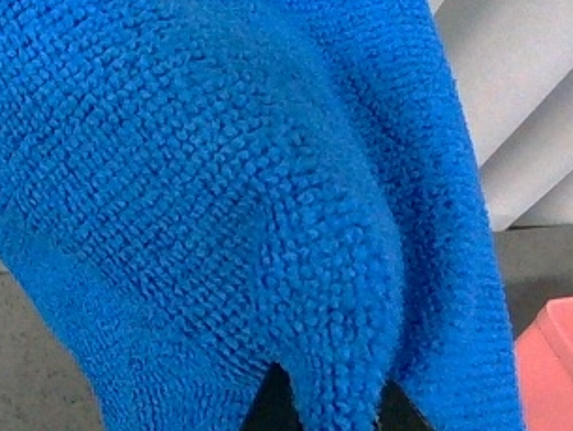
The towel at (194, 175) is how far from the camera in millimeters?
It's roughly 95mm from the lens.

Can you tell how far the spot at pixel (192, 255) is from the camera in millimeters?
Maybe 98mm.

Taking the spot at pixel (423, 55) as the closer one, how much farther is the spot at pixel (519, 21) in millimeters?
The gap is 381mm.

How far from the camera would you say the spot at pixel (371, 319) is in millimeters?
84mm.

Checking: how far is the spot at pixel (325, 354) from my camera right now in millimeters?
I'd estimate 82mm.

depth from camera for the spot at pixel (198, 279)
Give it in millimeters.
The spot at pixel (198, 279) sits about 99mm away.

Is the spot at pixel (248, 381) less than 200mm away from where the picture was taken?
yes

